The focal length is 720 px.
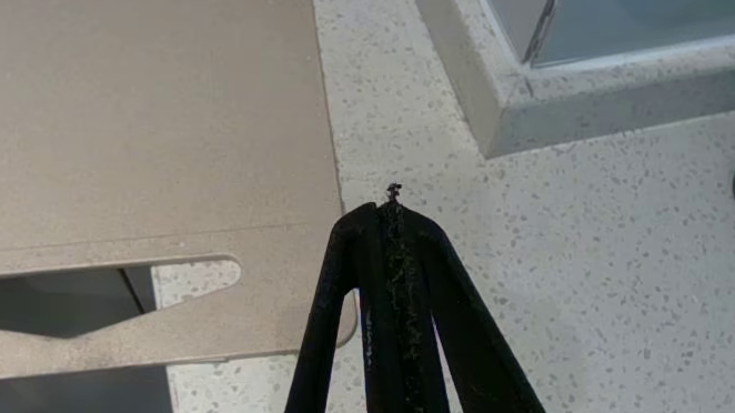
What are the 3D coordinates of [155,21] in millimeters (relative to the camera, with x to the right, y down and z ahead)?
(-115, -99, 387)

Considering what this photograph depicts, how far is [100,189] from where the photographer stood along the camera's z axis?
0.33 meters

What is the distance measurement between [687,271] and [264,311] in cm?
19.8

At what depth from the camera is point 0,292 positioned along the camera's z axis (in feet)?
1.01

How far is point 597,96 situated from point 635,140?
0.158 ft

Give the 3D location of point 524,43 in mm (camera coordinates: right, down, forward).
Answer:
(69, -71, 327)

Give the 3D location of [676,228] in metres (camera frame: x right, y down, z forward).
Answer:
(0.148, 0.011, 0.355)

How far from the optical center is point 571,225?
34.9 centimetres

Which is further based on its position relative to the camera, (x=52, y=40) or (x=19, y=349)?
(x=52, y=40)

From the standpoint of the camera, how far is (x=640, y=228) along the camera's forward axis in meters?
0.35

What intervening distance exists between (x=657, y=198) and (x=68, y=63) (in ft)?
1.00

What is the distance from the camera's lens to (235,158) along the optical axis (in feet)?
1.14

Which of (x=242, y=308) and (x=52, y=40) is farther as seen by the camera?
(x=52, y=40)

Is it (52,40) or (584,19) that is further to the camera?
(52,40)

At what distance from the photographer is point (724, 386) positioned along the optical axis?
31.5cm

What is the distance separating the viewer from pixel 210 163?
345 millimetres

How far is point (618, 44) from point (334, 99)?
137mm

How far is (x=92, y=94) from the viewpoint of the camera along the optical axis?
0.36m

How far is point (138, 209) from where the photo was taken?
0.33m

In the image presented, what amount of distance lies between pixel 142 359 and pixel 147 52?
16.9 cm

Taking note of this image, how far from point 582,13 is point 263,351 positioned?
7.73 inches
